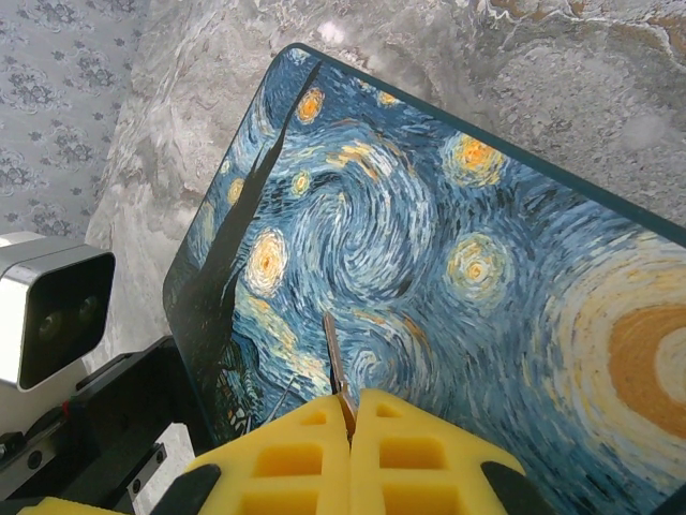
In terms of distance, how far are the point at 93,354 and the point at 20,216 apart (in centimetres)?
26.5

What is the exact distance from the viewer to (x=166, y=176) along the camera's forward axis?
41.4cm

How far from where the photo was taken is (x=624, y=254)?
8.3cm

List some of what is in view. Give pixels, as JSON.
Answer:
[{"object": "key", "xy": [333, 354]}]

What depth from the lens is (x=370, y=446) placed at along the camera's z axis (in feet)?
0.225

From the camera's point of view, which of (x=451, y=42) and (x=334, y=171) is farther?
(x=451, y=42)

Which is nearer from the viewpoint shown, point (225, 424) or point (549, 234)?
point (549, 234)

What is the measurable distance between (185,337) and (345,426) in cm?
12.8

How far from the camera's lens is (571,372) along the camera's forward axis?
0.081 metres

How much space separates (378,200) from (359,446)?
74mm

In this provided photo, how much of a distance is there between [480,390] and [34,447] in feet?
0.500

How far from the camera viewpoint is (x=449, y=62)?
20.0 centimetres

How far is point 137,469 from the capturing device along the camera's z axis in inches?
7.49

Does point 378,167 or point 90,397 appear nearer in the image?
point 378,167

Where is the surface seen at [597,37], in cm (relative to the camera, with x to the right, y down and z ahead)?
(9.4, -8.2, 15.4)

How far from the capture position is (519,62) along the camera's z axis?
174 mm

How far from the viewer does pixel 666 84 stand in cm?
13.7

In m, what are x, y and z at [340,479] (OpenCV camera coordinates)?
(-0.001, 0.032, 0.060)
